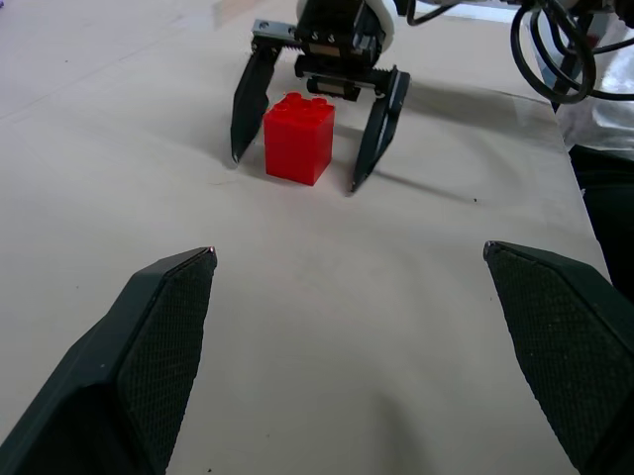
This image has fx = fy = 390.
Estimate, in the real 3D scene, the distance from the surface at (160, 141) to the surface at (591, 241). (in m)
0.270 metres
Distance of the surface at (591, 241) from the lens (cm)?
21.4 centimetres
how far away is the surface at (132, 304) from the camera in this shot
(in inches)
2.7 inches
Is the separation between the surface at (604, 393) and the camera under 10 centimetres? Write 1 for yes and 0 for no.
1
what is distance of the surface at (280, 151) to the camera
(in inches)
9.0 inches
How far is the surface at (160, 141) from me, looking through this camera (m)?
0.261 metres
